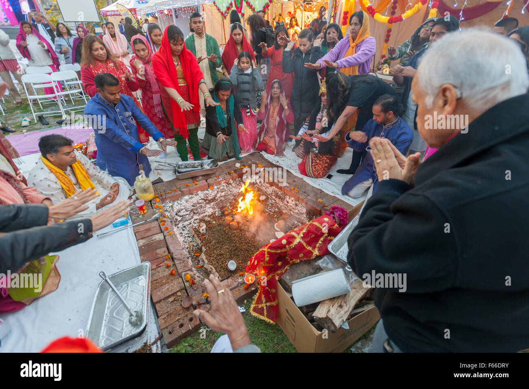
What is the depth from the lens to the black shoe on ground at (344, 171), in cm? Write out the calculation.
Edge pixels: (336, 171), (354, 171)
Physical size across the view ≈ 36.9 cm
Size in pixels = 354 - 336 = 18 px
Focal length ≈ 230 px
Depth = focal length · physical size / size in pixels = 230 · 36.9 / 18 = 471.5 cm
